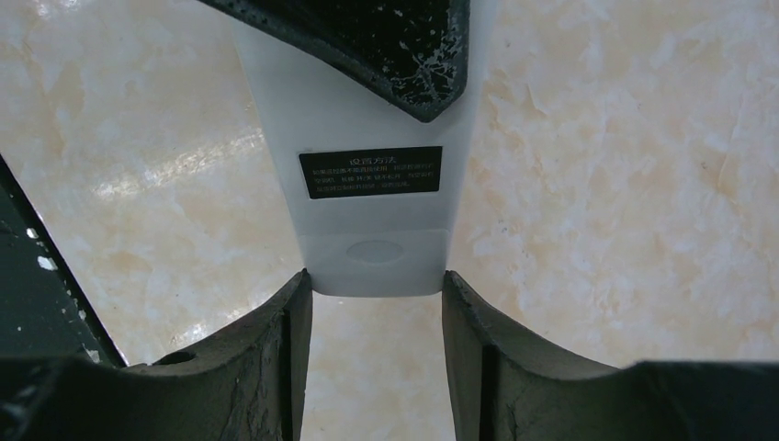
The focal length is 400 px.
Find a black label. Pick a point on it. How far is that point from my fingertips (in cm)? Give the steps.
Where the fingertips would meet: at (379, 278), depth ≈ 14.9 cm
Black label: at (388, 170), depth ≈ 10.5 cm
Ahead = object depth − fingertip depth = 10.5 − 14.9 = -4.4 cm
Right of the fingertips ≈ 0.4 cm
Down from the fingertips ≈ -3.4 cm
Distance = √(ahead² + right² + down²) = √((-4.4)² + 0.4² + (-3.4)²) = 5.6 cm
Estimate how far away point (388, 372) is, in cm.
28.9
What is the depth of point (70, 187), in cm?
22.1
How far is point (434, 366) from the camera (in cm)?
29.6
